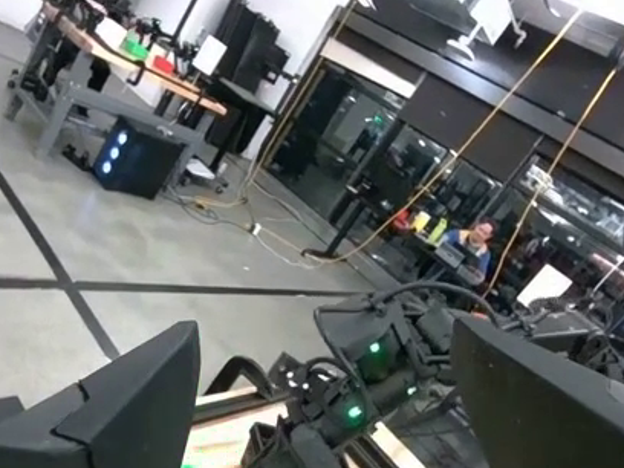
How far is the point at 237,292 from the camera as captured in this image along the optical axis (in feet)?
10.900

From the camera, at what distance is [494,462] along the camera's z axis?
9.0cm

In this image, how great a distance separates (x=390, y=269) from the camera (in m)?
5.320

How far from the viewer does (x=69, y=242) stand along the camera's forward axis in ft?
8.364

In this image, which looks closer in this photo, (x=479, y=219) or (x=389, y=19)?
(x=479, y=219)

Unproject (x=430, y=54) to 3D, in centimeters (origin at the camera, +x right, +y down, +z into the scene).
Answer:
(114.4, -174.6, 497.5)

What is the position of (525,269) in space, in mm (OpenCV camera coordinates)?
(1917, 329, 4579)

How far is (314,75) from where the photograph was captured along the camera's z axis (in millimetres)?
5397

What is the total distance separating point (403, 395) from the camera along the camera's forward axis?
0.486m

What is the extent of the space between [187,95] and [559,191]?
10.783ft

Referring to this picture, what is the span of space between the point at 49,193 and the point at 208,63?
1.600 metres

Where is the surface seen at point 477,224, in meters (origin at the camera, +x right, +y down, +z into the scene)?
(1.549, -0.089, 4.765)

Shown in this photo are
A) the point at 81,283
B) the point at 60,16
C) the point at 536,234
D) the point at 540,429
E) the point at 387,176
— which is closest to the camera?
the point at 540,429

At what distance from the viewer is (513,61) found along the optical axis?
471.2 centimetres

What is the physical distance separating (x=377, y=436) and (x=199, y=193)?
389.2 centimetres

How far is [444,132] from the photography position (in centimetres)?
491.6

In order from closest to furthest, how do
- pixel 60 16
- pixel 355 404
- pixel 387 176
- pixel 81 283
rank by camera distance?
1. pixel 355 404
2. pixel 81 283
3. pixel 60 16
4. pixel 387 176

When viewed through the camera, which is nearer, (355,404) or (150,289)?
(355,404)

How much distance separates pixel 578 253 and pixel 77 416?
16.193 feet

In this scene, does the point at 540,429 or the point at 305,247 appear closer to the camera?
the point at 540,429

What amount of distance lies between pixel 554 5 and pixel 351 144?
82.65 inches

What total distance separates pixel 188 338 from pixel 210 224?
13.504 ft

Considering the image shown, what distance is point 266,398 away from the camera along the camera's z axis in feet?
2.700
